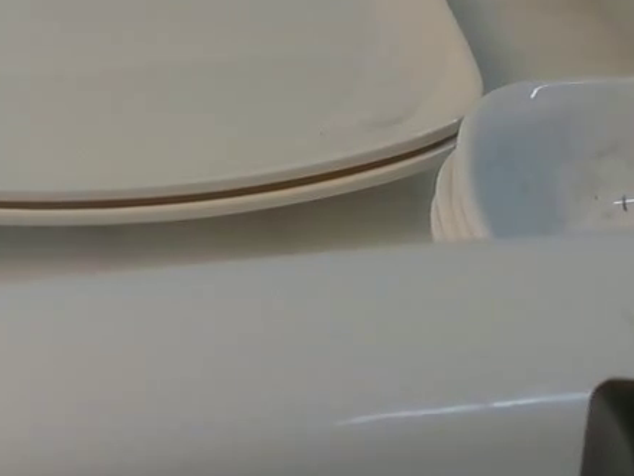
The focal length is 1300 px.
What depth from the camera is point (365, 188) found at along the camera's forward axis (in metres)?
0.401

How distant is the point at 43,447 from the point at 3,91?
0.295 meters

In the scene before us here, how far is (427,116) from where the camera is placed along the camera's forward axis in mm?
402

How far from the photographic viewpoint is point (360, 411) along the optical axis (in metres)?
0.144

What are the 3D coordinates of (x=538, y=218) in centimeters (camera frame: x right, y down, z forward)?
(5.7, -0.5, 34.7)

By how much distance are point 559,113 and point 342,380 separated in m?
0.232

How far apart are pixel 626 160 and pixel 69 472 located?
0.843ft

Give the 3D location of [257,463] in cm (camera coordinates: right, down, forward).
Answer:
(-0.6, 2.4, 14.1)

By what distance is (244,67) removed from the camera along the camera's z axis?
43.9 centimetres

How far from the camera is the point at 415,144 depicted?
15.31 inches

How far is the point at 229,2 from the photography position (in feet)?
1.555

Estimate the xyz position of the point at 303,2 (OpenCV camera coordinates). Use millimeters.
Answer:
(-5, -87, 475)

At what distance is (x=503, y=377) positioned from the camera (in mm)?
149

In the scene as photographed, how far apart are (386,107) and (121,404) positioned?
11.21 inches

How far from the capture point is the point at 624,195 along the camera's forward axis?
1.185ft

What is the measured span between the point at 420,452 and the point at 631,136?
241 mm

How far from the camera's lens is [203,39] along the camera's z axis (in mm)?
452

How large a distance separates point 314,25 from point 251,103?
0.057m
